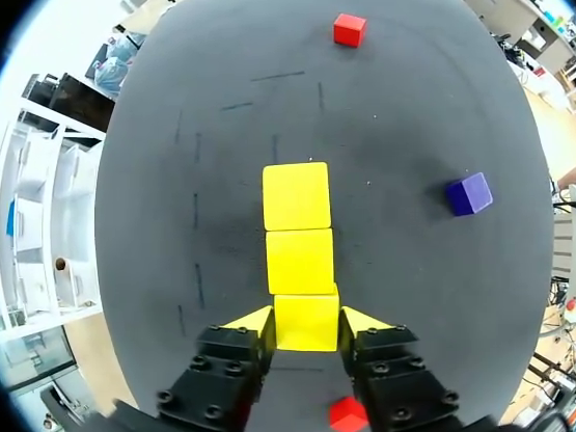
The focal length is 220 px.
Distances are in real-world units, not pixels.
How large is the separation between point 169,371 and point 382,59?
462 millimetres

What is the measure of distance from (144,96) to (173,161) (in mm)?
155

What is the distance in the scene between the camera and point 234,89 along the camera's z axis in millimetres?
212

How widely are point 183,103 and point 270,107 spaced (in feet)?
0.392

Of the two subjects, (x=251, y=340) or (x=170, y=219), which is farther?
(x=170, y=219)

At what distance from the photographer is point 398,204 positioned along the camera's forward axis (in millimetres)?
172

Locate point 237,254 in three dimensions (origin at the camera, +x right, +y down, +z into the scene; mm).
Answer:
(-47, 35, 195)

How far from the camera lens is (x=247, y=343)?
7.1 cm

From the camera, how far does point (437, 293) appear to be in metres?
0.158

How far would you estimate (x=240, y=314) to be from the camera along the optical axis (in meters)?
0.190

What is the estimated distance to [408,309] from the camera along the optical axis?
0.533 ft

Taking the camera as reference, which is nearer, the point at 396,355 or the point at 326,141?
the point at 396,355

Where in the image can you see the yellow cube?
(305, 320)

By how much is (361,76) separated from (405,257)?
0.187 meters

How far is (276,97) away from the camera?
202 mm

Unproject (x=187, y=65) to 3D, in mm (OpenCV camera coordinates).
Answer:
(-147, -213, 233)

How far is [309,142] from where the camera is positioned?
191 mm
